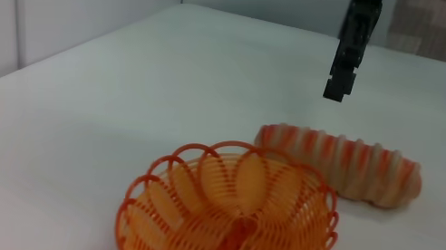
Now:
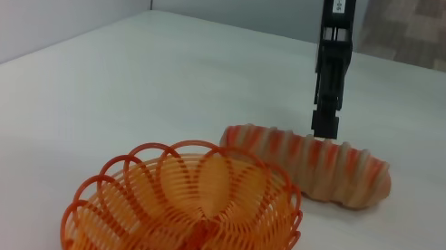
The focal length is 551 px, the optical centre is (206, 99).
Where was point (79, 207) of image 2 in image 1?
[129, 206]
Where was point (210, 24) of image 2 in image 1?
[240, 17]
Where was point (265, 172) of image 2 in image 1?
[300, 173]
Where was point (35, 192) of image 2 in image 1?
[82, 187]
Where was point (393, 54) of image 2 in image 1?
[419, 43]
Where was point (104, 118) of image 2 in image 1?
[142, 114]
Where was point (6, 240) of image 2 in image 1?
[59, 233]
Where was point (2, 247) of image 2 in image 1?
[56, 240]
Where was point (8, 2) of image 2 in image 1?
[49, 0]
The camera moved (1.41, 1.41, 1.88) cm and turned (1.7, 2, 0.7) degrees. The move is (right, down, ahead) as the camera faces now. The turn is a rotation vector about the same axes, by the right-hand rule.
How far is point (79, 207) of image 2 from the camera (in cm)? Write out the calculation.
In image 1: (129, 206)
Lens distortion: small
With the camera's turn undone = (129, 206) rotated by (-1.7, -2, -0.7) degrees = (110, 225)
Shift in x = 110 - 79 = 31 px
Pixels from centre = 110 - 206 = -96 px
Depth = (focal length · move right - pixels from centre · move ahead) / shift = (551 · 1.41 - (-96) · 1.88) / 31 = (776.91 - (-180.48)) / 31 = 957.39 / 31 = 30.9 cm
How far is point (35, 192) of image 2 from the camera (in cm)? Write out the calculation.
In image 1: (82, 187)
Lens distortion: small
With the camera's turn undone = (82, 187) rotated by (-1.7, -2, -0.7) degrees = (62, 206)
Shift in x = 62 - 35 = 27 px
Pixels from centre = 62 - 206 = -144 px
Depth = (focal length · move right - pixels from centre · move ahead) / shift = (551 · 1.41 - (-144) · 1.88) / 27 = (776.91 - (-270.72)) / 27 = 1047.63 / 27 = 38.8 cm
